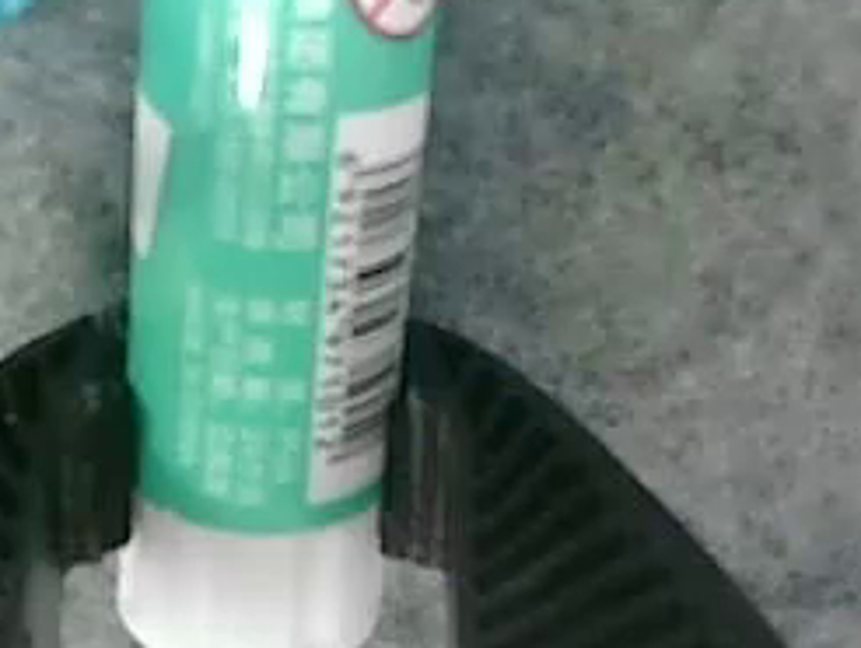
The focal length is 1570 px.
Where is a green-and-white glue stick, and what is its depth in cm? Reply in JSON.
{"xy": [274, 155], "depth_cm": 10.5}
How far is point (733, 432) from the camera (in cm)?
12.7
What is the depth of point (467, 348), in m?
0.12
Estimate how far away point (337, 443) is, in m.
0.11
